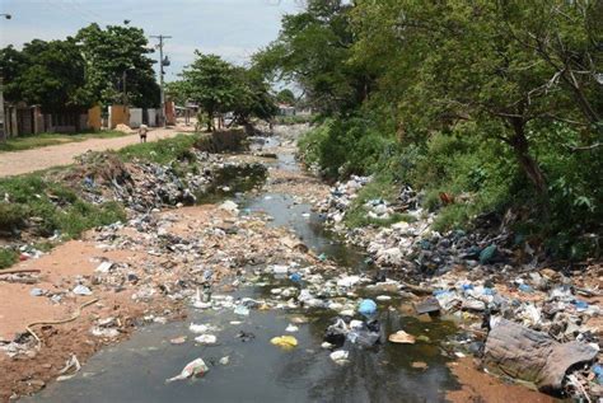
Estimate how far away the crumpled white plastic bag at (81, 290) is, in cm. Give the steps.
Opposite edges: (72, 290), (91, 291)
Real size ~ 27.3 cm
Apparent size = sqrt((91 - 72)**2 + (291 - 290)**2) = 19 px
Focal length ~ 620 px
Distance = focal length * real size / apparent size = 620 * 27.3 / 19 = 890.8 cm
